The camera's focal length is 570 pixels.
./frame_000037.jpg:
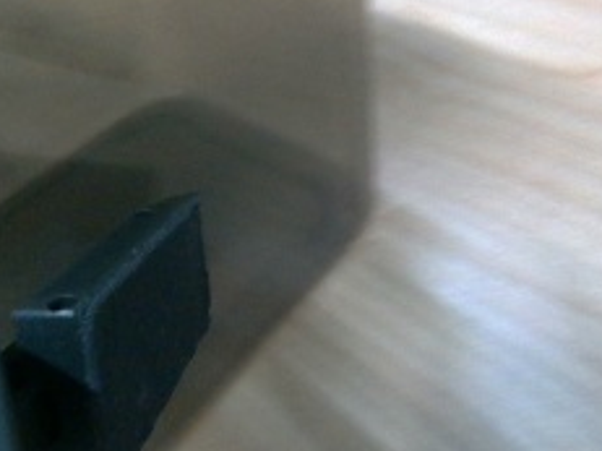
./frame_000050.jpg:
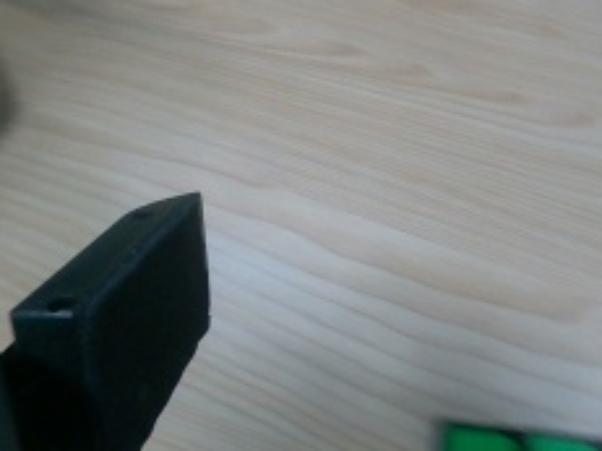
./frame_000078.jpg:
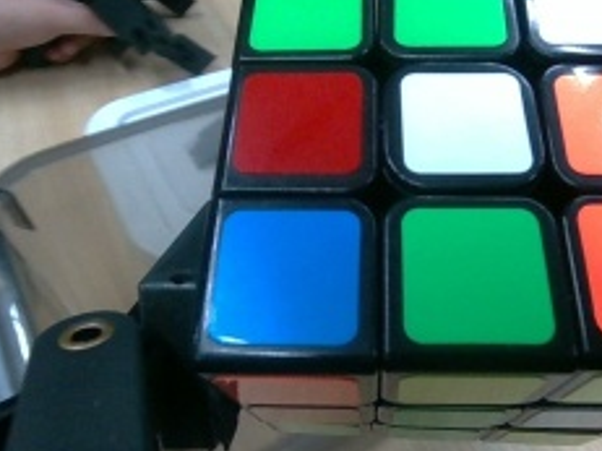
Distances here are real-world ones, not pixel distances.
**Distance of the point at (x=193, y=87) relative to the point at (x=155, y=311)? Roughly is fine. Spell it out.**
forty-one centimetres

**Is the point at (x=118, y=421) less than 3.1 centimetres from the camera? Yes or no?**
no

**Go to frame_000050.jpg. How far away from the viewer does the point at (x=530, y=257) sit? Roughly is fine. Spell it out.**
twenty-one centimetres

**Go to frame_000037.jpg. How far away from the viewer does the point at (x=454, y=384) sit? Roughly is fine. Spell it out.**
fourteen centimetres

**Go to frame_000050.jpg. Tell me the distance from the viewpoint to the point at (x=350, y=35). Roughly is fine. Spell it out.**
twenty-nine centimetres

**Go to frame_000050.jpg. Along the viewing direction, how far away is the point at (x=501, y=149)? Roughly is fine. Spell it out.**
twenty-four centimetres

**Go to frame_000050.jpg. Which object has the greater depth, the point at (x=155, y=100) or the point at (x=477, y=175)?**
the point at (x=155, y=100)

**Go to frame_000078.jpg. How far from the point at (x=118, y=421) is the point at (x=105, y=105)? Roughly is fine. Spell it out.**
forty-three centimetres

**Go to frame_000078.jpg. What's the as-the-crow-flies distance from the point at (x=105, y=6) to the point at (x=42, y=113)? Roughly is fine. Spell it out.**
nine centimetres

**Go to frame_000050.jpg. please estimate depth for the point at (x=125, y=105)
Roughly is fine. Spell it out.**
twenty-seven centimetres

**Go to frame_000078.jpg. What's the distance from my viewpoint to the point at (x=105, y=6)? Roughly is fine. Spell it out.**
forty-one centimetres

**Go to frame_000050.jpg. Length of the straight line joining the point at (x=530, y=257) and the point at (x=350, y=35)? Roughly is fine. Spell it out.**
fifteen centimetres

